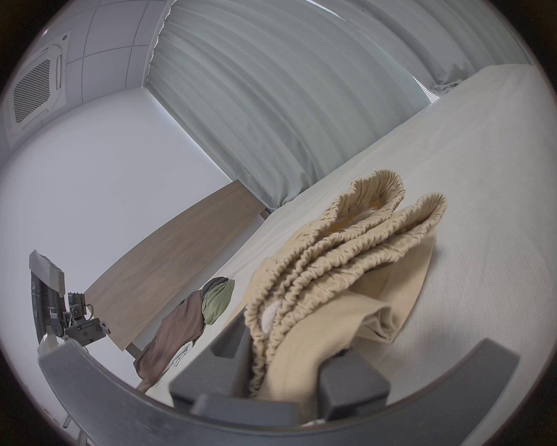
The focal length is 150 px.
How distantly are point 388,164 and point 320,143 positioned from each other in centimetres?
69.1

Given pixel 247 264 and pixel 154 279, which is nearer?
pixel 247 264

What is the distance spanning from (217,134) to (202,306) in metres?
1.343

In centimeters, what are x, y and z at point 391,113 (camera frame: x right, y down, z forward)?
(62.3, -60.6, 58.2)

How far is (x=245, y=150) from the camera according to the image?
46.13 inches

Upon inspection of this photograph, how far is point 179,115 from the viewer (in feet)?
3.890

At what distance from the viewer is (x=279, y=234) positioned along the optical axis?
0.554 m

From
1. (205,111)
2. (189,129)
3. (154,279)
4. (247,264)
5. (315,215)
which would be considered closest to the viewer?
(315,215)

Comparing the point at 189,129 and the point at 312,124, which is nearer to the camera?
the point at 312,124

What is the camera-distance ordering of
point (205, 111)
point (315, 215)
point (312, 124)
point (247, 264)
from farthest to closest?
point (205, 111) > point (312, 124) > point (247, 264) > point (315, 215)

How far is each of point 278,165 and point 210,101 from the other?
0.855m

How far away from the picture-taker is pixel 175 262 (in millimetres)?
804

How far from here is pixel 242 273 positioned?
0.490m

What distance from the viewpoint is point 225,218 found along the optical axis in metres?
1.140

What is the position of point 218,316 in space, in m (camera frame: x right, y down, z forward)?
(-0.150, 0.231, 0.323)

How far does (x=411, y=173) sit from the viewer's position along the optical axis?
0.658 ft

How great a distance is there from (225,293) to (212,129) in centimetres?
136.8

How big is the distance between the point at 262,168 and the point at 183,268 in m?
0.949

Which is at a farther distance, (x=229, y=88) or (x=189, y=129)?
(x=189, y=129)

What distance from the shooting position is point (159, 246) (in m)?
0.786

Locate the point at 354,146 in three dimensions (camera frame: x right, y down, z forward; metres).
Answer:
(0.467, -0.475, 0.802)

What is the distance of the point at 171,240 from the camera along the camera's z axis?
0.844 metres

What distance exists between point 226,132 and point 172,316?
133.0cm
